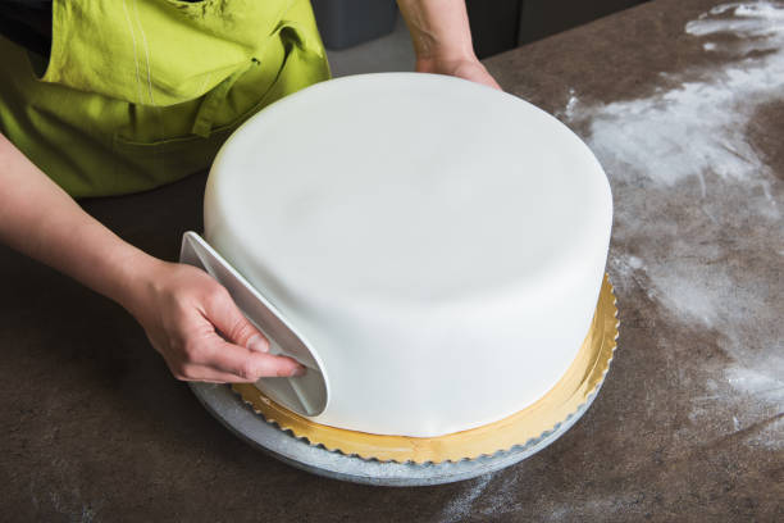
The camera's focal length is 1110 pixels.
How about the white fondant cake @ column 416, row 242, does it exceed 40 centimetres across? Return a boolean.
False

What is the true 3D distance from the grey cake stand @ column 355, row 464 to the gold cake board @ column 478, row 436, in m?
Straight line: 0.089 metres.

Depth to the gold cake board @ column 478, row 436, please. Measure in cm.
Looks like 77.6 centimetres.

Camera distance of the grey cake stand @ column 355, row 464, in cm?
Roughly 76.2 centimetres.

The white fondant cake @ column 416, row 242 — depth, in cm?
Looks like 73.1 centimetres.

